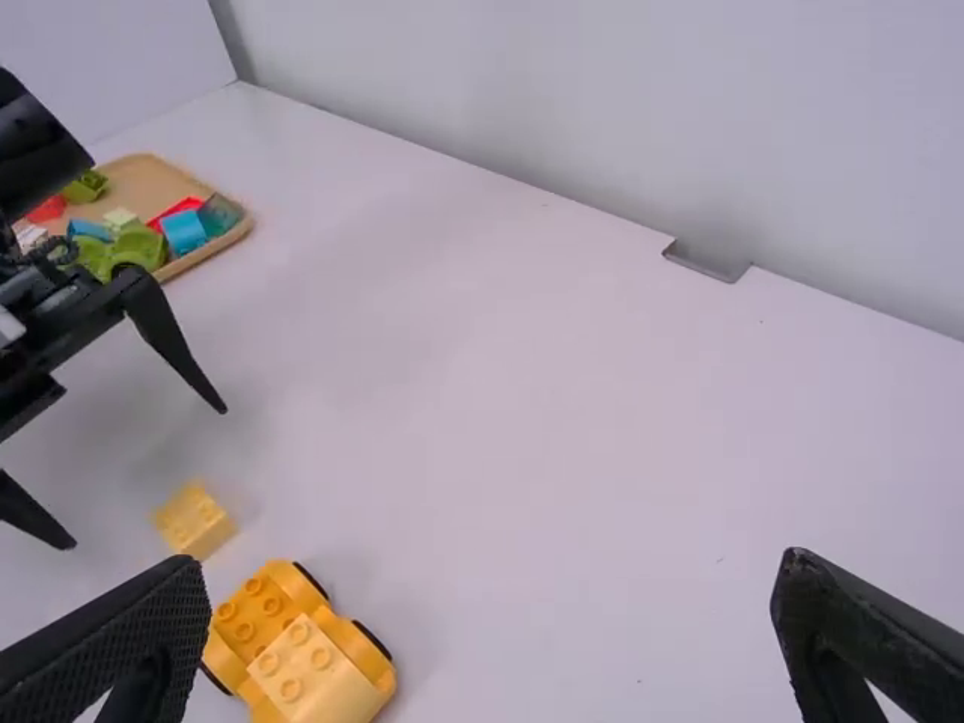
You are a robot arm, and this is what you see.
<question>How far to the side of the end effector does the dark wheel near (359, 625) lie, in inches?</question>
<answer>Just about 2 inches to the left.</answer>
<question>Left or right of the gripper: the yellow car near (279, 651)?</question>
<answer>Should be left.</answer>
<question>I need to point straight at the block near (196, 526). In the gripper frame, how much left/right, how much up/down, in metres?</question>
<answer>The sideways and vertical offset from the gripper's axis to the block near (196, 526) is 0.16 metres to the left and 0.15 metres down.</answer>
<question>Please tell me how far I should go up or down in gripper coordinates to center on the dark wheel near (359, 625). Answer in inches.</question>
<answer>The TCP, moving up or down in the gripper frame to center on the dark wheel near (359, 625), needs to go 6 inches down.</answer>
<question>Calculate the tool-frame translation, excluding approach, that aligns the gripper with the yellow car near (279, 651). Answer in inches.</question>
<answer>The gripper should go 4 inches to the left and 6 inches down.</answer>
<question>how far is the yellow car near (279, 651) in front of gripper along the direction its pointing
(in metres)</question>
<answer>0.11 metres.</answer>
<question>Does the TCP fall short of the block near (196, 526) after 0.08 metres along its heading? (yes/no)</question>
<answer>Yes.</answer>
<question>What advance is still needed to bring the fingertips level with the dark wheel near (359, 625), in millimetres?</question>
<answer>125 millimetres forward.</answer>
